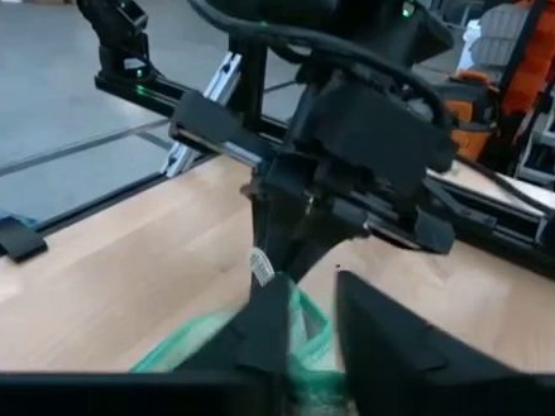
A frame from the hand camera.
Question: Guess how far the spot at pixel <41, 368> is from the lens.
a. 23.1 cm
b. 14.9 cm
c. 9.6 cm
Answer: a

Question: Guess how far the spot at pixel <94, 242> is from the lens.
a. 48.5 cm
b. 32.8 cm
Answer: b

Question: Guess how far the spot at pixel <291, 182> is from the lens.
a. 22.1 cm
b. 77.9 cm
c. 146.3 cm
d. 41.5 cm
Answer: a

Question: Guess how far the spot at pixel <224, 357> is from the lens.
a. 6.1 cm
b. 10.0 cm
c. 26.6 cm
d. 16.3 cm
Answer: a

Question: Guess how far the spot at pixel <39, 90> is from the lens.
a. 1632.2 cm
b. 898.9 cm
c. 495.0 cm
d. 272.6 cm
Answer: d

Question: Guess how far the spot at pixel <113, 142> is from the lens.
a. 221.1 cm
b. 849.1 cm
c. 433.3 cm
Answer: a

